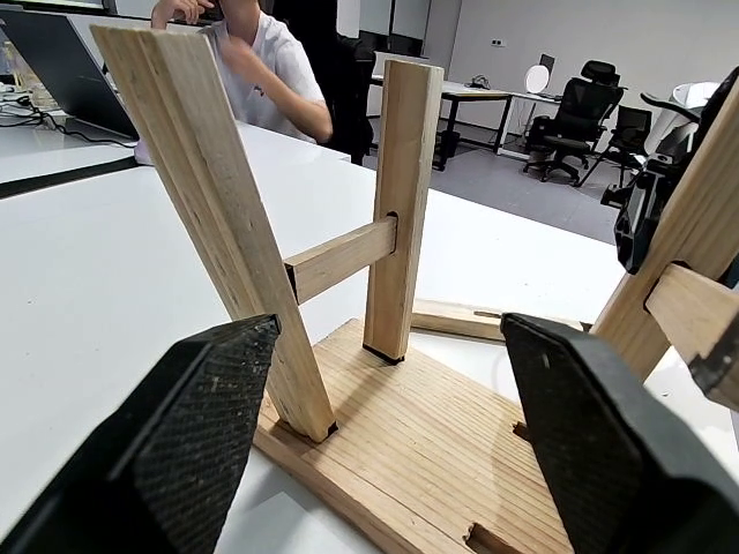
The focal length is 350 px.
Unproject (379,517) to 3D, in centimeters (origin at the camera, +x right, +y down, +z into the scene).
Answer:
(0.0, 12.1, 19.5)

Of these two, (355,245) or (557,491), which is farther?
(355,245)

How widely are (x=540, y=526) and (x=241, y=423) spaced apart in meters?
0.205

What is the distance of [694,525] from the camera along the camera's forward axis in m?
0.044

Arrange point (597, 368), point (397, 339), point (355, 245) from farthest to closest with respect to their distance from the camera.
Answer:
point (397, 339) → point (355, 245) → point (597, 368)

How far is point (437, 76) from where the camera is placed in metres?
0.184

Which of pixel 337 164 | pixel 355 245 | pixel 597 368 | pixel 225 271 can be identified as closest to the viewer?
pixel 597 368

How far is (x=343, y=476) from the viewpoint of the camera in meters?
0.211

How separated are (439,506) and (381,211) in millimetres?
185

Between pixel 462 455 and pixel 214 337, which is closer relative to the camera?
pixel 214 337

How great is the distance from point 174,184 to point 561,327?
0.127 meters

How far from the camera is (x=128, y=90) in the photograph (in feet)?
0.356

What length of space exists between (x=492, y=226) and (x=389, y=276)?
41.6 cm

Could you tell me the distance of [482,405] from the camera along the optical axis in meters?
0.271

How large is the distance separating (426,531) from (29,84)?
123.0 cm

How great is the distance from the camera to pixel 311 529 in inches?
8.13

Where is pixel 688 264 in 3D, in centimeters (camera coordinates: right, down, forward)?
(18.1, -2.0, 20.5)

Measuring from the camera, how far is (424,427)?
0.815 ft

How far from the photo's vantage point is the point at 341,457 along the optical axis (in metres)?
0.221

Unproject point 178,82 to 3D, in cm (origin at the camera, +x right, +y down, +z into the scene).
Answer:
(-5.7, -6.2, 9.9)

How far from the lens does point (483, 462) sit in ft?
0.762

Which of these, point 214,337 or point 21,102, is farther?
point 21,102
